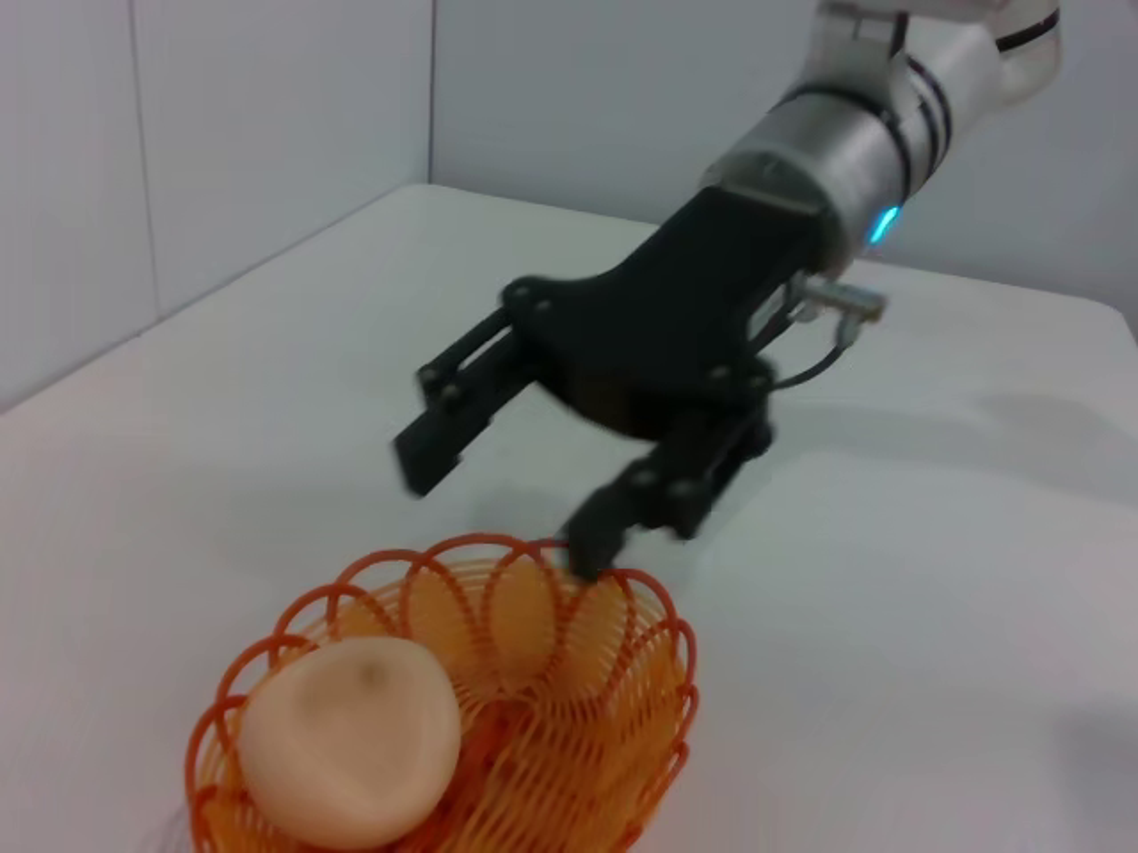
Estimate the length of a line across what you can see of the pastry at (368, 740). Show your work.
Actual size ≈ 6.3 cm
Edge pixels: (245, 774), (459, 716)
Size in the image = √((459 − 245)² + (774 − 716)²) = 222 px
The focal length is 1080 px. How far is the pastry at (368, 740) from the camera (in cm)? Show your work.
Depth = focal length × actual size ÷ size in the image = 1080 × 6.3 ÷ 222 = 30.6 cm
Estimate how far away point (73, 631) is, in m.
0.400
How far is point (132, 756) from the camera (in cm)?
35.2
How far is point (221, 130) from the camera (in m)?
0.639
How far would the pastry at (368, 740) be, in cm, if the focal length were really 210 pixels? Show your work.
Depth = focal length × actual size ÷ size in the image = 210 × 6.3 ÷ 222 = 6.0 cm
